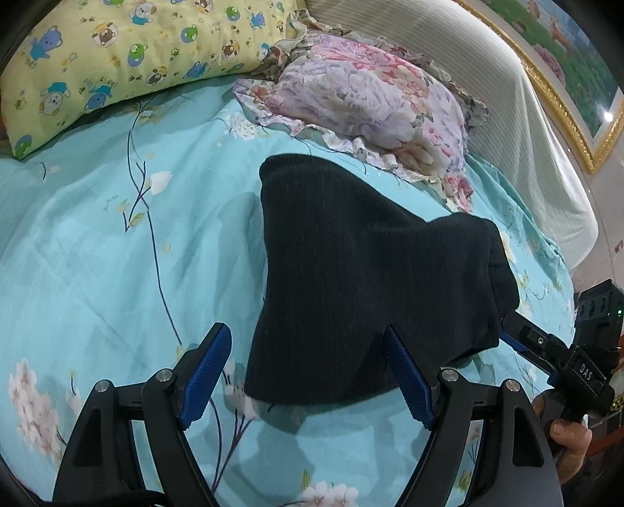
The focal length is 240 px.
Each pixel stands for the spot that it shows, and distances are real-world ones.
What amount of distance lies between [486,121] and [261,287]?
1.922 ft

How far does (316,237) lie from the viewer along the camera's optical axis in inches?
4.90

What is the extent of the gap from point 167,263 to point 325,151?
249 millimetres

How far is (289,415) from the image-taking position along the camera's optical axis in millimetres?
129

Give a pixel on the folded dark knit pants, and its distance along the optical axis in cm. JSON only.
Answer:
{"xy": [362, 280], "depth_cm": 12.8}

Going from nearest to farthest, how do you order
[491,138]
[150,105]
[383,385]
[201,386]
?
[201,386], [383,385], [150,105], [491,138]

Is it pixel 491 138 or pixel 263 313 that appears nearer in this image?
pixel 263 313

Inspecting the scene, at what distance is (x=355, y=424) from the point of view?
0.14 metres

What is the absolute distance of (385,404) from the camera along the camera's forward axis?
0.15 meters

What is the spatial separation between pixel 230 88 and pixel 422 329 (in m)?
0.39

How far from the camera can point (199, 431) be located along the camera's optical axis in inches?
3.93

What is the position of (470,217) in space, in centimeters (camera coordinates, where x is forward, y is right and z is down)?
(18.6, 15.4, -4.1)

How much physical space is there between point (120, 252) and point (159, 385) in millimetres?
121

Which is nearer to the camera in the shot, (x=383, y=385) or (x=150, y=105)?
(x=383, y=385)

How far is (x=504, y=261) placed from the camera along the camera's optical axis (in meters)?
0.18

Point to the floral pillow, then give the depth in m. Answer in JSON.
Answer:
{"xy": [371, 101], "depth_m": 0.304}

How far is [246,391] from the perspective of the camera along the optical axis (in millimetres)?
112

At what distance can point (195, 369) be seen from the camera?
7.4 cm

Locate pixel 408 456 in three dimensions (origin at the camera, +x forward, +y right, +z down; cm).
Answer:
(12.9, 7.9, 15.2)
